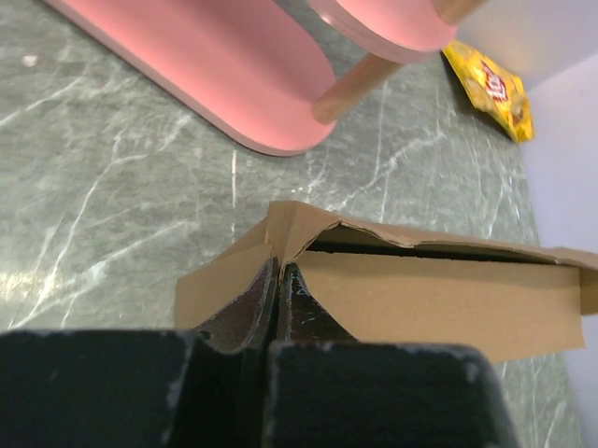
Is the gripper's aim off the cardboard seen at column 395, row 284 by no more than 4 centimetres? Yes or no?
no
